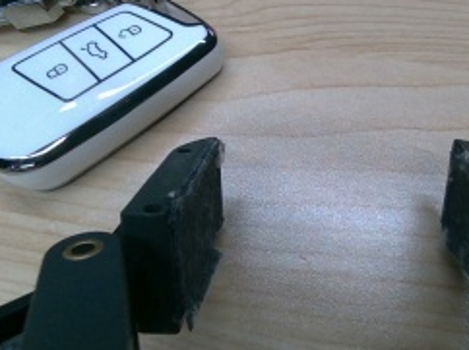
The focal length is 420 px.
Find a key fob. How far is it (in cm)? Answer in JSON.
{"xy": [68, 99], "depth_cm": 10.7}
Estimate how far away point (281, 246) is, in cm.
10.5
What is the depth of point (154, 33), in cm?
11.7
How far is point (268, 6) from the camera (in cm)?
14.6
